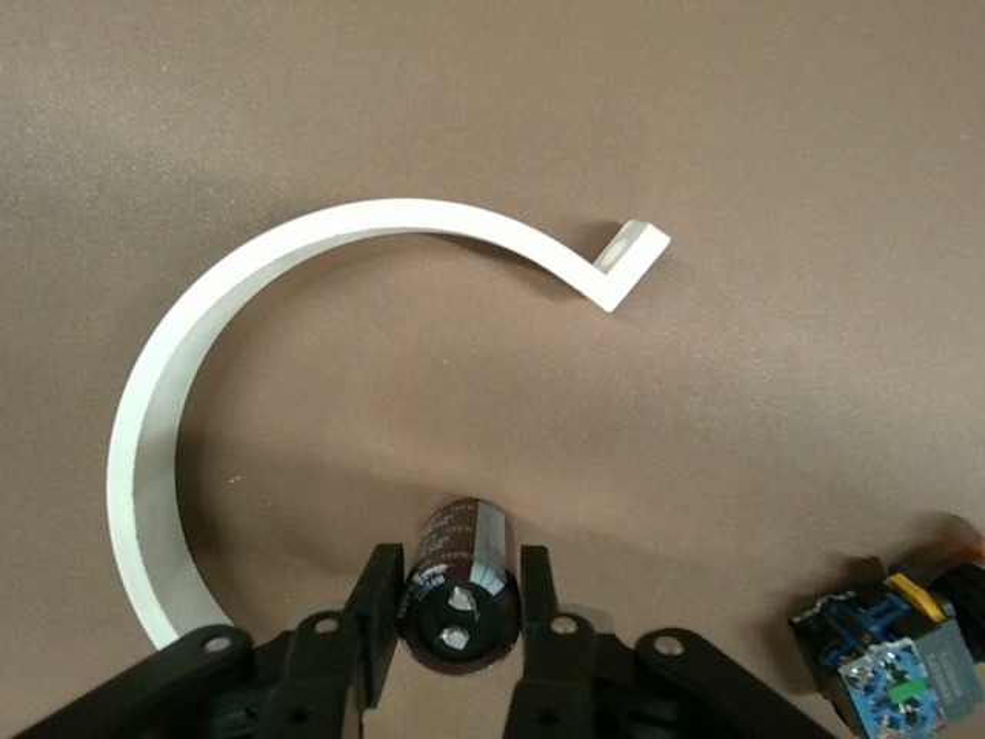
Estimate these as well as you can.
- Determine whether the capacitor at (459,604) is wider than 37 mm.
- no
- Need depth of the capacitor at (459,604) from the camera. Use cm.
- It's 13.2 cm away.
